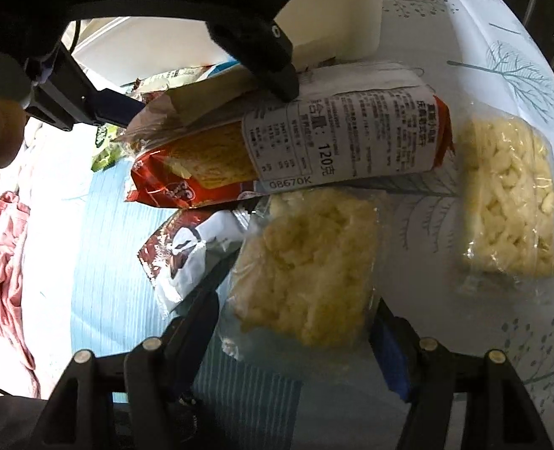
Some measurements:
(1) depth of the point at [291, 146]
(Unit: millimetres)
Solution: 105 millimetres
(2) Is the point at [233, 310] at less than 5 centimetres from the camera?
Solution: No
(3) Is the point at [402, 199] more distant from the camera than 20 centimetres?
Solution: No
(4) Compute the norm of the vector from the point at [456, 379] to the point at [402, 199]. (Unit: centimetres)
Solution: 10.2 centimetres
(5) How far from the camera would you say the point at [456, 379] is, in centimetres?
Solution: 5.7 centimetres
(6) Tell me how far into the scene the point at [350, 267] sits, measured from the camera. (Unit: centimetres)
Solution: 10.1 centimetres
